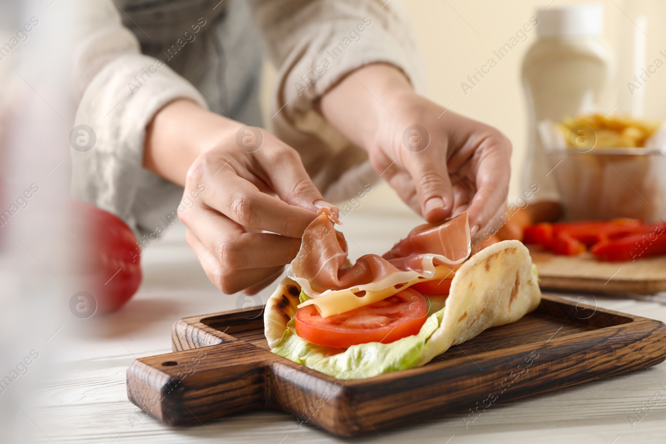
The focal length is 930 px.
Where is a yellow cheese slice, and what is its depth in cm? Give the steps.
Position in the image: (369, 296)
Opposite edges: (299, 307), (453, 270)
Size in pixels = sqrt((453 - 299)**2 + (307 - 270)**2) = 158 px
True size ~ 10.1 cm
Depth = focal length * true size / size in pixels = 930 * 10.1 / 158 = 59.4 cm
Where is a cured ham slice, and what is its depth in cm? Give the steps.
Position in the image: (373, 268)
Opposite edges: (290, 277), (469, 246)
Size in pixels = sqrt((469 - 290)**2 + (277 - 246)**2) = 182 px
True size ~ 12.0 cm
Depth = focal length * true size / size in pixels = 930 * 12.0 / 182 = 61.3 cm
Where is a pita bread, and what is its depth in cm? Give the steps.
Position in the image: (446, 328)
Opposite edges: (274, 350), (538, 284)
Size in pixels = sqrt((538 - 274)**2 + (350 - 284)**2) = 272 px
True size ~ 17.4 cm
Depth = focal length * true size / size in pixels = 930 * 17.4 / 272 = 59.5 cm
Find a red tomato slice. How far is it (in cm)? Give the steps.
Position in the image: (365, 321)
Opposite edges: (296, 332), (426, 312)
Size in pixels = sqrt((426 - 296)**2 + (332 - 312)**2) = 132 px
True size ~ 8.2 cm
Depth = focal length * true size / size in pixels = 930 * 8.2 / 132 = 57.8 cm
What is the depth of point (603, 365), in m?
0.578
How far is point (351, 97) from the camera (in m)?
0.872
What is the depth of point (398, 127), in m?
0.769
